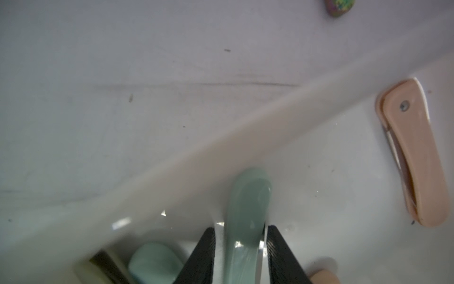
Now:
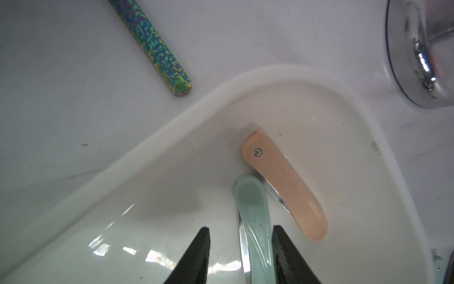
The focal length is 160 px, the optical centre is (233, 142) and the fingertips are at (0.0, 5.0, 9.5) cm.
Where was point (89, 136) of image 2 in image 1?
[234, 42]
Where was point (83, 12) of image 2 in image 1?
out of view
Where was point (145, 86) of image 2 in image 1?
out of view
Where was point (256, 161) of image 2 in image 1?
[400, 116]
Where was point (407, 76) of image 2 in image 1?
out of view
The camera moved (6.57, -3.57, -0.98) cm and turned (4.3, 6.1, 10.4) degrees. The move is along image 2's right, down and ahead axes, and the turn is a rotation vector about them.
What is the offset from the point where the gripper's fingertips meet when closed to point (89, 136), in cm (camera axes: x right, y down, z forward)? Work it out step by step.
Same point in image 1: (234, 42)
Lens distortion: small
Without the rotation = (234, 42) rotated by (-4.3, -6.1, -10.4) degrees = (201, 60)
Disparity in x = 201 - 89 = 112 px
Pixels from centre = 201 - 233 = -32 px
Depth = (focal length * move right - pixels from centre * move ahead) / disparity = (160 * 6.57 - (-32) * (-0.98)) / 112 = (1051.2 - 31.36) / 112 = 1019.84 / 112 = 9.1 cm
Right of the camera = (x - centre x) * depth / focal length = (89 - 233) * 9.1 / 160 = -8.2 cm
Down from the camera = (y - centre y) * depth / focal length = (136 - 142) * 9.1 / 160 = -0.3 cm
From the fingertips = (right, down, depth) - fingertips = (-8.2, -0.3, 9.1) - (0.0, 5.0, 9.5) = (-8.2, -5.3, -0.4) cm
Between the fingers? no
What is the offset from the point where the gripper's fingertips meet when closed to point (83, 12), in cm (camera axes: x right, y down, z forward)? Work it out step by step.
Same point in image 1: out of view, so can't triangulate
Depth by eye: about 8.6 cm
Right of the camera: about -8.1 cm
Down from the camera: about -6.5 cm
From the fingertips = (right, down, depth) - fingertips = (-8.1, -6.5, 8.6) - (0.0, 5.0, 9.5) = (-8.1, -11.5, -0.9) cm
Between the fingers? no
